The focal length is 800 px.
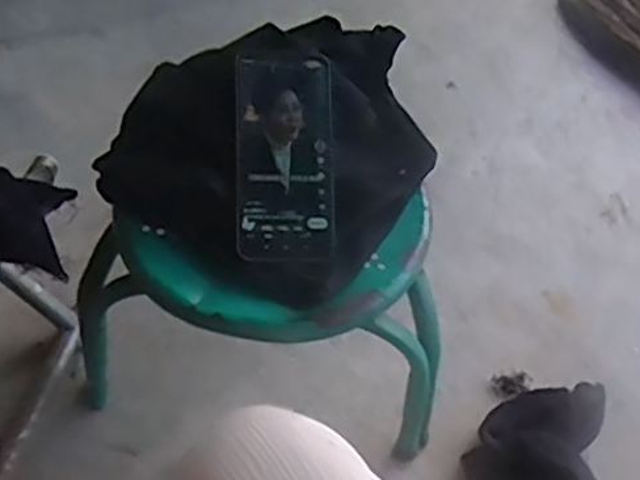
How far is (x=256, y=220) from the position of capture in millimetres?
623

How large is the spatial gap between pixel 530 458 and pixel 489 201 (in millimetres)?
358

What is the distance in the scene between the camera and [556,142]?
1.072 metres

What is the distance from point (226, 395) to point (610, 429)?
0.397 meters

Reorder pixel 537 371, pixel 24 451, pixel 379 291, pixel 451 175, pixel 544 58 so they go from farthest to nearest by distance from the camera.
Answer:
pixel 544 58
pixel 451 175
pixel 537 371
pixel 24 451
pixel 379 291

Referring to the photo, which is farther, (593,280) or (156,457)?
(593,280)

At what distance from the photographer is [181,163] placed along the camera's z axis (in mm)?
621

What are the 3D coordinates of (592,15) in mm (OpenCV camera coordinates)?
(403, -333, 1200)

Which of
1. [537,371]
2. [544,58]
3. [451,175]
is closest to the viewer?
[537,371]

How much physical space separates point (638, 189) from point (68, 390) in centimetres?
74.1

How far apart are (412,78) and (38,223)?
2.205ft

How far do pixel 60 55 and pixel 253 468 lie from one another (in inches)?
37.45

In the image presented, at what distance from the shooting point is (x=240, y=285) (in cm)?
61.3

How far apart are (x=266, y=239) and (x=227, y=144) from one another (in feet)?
0.263

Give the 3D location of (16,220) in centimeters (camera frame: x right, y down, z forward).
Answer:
(-23.6, -1.5, 61.5)

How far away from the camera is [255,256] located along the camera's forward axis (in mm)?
616

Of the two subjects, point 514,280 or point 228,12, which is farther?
point 228,12

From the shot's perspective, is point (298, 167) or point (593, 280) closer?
point (298, 167)

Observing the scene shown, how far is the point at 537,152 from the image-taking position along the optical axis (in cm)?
106.5

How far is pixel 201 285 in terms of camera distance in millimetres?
612

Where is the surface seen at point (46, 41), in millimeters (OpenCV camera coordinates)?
(-391, -284, 1133)

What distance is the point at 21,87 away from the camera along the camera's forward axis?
3.560 ft

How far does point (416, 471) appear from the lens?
0.798 metres
